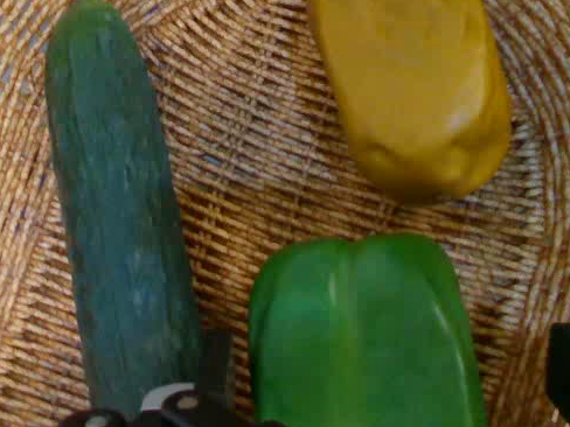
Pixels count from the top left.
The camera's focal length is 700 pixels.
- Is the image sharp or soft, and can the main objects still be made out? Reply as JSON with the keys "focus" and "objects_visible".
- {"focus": "slightly soft", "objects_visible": true}
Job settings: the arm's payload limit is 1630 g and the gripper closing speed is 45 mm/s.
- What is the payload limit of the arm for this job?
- The arm's payload limit is 1630 g.
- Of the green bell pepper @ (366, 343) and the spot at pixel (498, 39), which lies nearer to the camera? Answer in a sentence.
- The green bell pepper @ (366, 343) sits closer.
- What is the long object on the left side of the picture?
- It is a dark green cucumber.
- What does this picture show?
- A cucumber, a green bell pepper and a yellow pepper-like item lie on a woven wicker surface, with dark gripper parts at the edges of the view.
